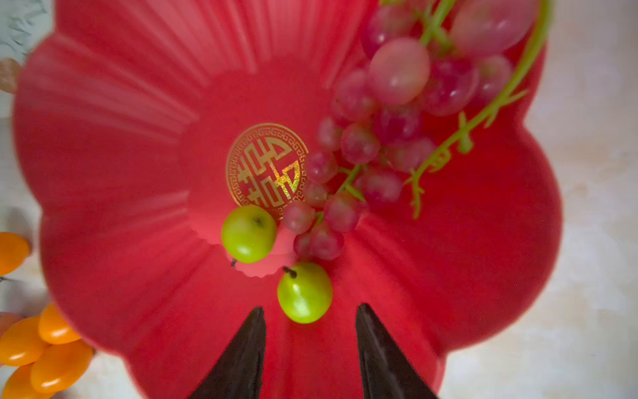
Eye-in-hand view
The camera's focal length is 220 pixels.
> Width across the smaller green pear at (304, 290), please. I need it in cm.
3.0 centimeters.
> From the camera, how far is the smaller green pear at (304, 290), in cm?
11.7 centimeters.
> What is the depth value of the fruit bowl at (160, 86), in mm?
141 millimeters.
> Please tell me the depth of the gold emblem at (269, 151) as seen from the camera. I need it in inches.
5.8 inches.
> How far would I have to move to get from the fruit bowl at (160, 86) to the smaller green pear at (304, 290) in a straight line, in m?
0.145 meters.
